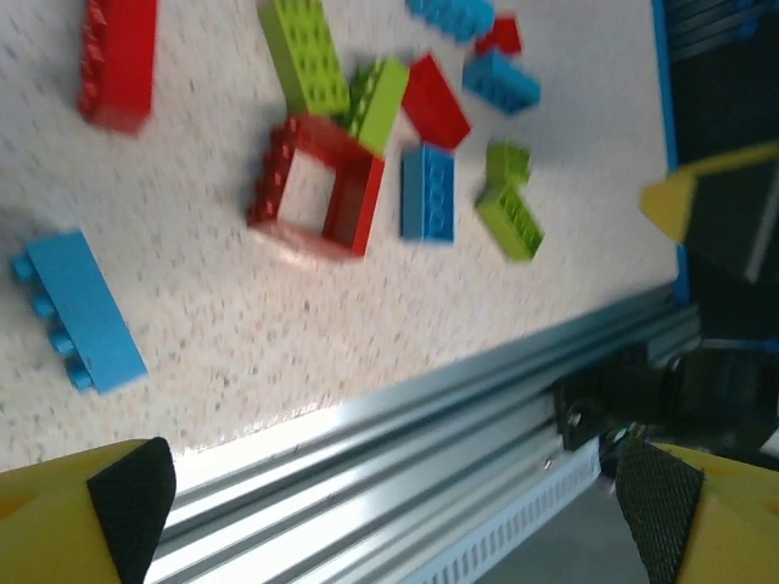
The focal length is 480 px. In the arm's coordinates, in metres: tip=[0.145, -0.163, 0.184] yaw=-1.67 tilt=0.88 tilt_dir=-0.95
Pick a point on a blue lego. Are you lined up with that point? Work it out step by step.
Blue lego: pixel (90, 337)
Where the gripper would land if lowered vertically: (152, 381)
Error right in the picture ≈ -0.030 m
Error up in the picture ≈ 0.022 m
Picture right, in the arm's axes = (cos(yaw), sin(yaw)) = (cos(-1.67), sin(-1.67)) = (-0.099, -0.995)
Picture up, in the arm's axes = (-sin(yaw), cos(yaw)) = (0.995, -0.099)
Move = error right × picture right + error up × picture up = -0.030 × (-0.099, -0.995) + 0.022 × (0.995, -0.099) = (0.025, 0.028) m
Target = tip + move = (0.145, -0.163) + (0.025, 0.028) = (0.170, -0.135) m
Length of the move = √(0.025² + 0.028²) = 0.038 m
Lined up (within 0.02 m)? 0.038 ≥ 0.02, so no
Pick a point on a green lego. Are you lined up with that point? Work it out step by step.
Green lego: pixel (296, 27)
Where the gripper would land if lowered vertically: (152, 381)
Error right in the picture ≈ 0.061 m
Error up in the picture ≈ 0.189 m
Picture right, in the arm's axes = (cos(yaw), sin(yaw)) = (cos(-1.67), sin(-1.67)) = (-0.099, -0.995)
Picture up, in the arm's axes = (-sin(yaw), cos(yaw)) = (0.995, -0.099)
Move = error right × picture right + error up × picture up = 0.061 × (-0.099, -0.995) + 0.189 × (0.995, -0.099) = (0.182, -0.079) m
Target = tip + move = (0.145, -0.163) + (0.182, -0.079) = (0.327, -0.242) m
Length of the move = √(0.182² + (-0.079)²) = 0.198 m
Lined up (within 0.02 m)? 0.198 ≥ 0.02, so no
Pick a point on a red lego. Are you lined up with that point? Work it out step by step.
Red lego: pixel (119, 27)
Where the gripper would land if lowered vertically: (152, 381)
Error right in the picture ≈ -0.025 m
Error up in the picture ≈ 0.149 m
Picture right, in the arm's axes = (cos(yaw), sin(yaw)) = (cos(-1.67), sin(-1.67)) = (-0.099, -0.995)
Picture up, in the arm's axes = (-sin(yaw), cos(yaw)) = (0.995, -0.099)
Move = error right × picture right + error up × picture up = -0.025 × (-0.099, -0.995) + 0.149 × (0.995, -0.099) = (0.151, 0.010) m
Target = tip + move = (0.145, -0.163) + (0.151, 0.010) = (0.296, -0.153) m
Length of the move = √(0.151² + 0.010²) = 0.151 m
Lined up (within 0.02 m)? 0.151 ≥ 0.02, so no
